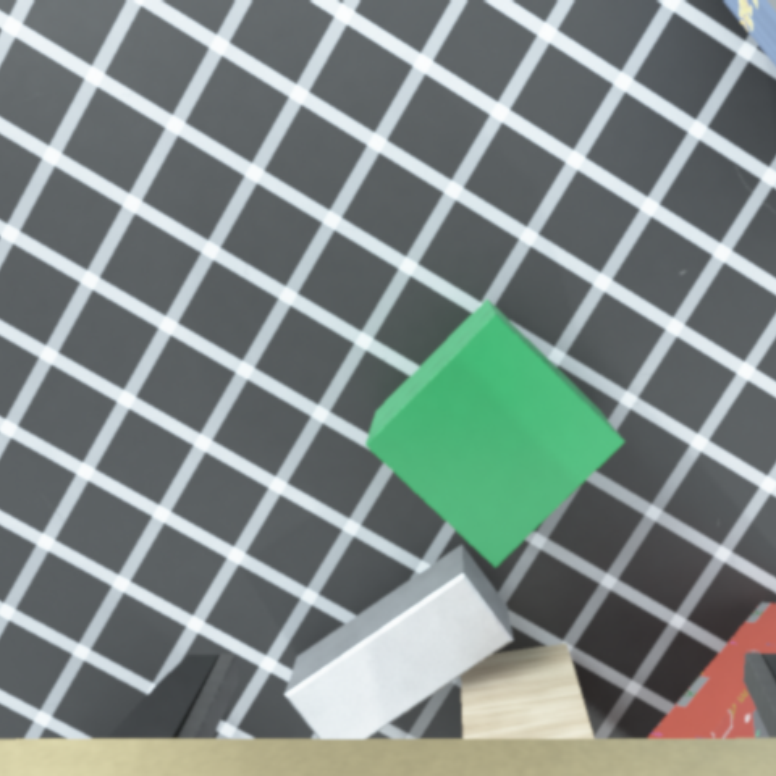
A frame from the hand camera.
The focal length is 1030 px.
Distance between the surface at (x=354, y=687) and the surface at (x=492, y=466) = 3 in
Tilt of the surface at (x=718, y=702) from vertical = 0°
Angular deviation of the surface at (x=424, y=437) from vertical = 90°
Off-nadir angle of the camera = 10°
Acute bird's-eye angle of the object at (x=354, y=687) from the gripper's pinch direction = 34°
